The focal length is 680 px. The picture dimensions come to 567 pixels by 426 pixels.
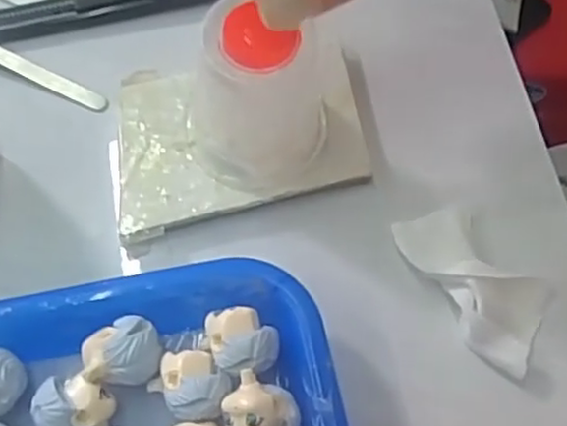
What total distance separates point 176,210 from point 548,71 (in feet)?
1.60

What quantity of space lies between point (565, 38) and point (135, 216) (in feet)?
1.63

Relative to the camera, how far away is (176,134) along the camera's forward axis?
28.8 centimetres

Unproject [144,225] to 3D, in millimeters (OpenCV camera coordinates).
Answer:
(-57, 5, 271)

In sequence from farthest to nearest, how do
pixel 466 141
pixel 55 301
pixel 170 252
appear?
pixel 466 141 → pixel 170 252 → pixel 55 301

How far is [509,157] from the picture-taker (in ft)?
0.99

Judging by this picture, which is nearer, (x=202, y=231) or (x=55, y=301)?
(x=55, y=301)

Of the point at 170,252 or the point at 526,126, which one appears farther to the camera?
the point at 526,126

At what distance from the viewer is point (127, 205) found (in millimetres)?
274

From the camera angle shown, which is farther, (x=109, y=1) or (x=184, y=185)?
(x=109, y=1)

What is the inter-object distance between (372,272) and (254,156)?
0.07 meters

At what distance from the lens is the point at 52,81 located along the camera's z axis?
303 millimetres

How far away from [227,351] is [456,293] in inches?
3.68

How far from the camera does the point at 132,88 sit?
29.7 centimetres

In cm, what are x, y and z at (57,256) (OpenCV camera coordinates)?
(-9.5, 1.8, 27.5)

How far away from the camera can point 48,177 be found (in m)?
0.29

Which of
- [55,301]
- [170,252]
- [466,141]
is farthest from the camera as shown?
[466,141]

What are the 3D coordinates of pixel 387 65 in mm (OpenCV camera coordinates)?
(46, -66, 319)

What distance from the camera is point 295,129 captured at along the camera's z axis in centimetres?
28.7

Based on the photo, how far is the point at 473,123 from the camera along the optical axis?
0.31 metres

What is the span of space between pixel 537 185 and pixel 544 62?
15.58 inches

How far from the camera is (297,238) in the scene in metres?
0.28

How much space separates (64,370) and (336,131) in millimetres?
148
